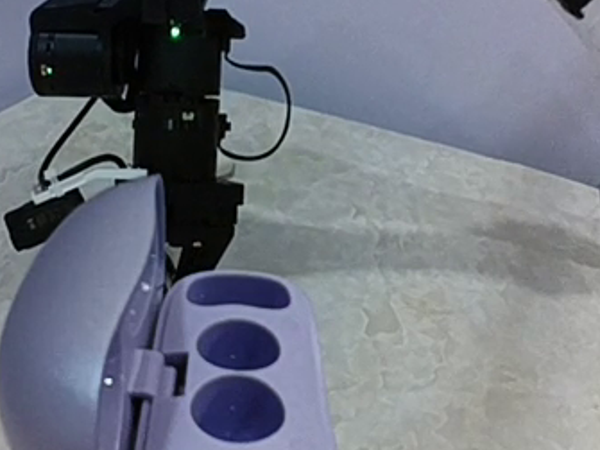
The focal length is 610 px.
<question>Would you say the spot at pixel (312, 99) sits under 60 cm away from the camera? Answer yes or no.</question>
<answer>no</answer>
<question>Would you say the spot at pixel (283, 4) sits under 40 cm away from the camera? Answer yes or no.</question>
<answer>no</answer>
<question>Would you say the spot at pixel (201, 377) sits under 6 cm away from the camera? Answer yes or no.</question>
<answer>no</answer>
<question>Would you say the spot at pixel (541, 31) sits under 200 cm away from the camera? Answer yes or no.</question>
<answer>yes</answer>
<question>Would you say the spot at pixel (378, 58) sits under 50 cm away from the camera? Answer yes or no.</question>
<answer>no</answer>
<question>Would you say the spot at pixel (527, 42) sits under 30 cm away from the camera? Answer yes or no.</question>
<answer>no</answer>
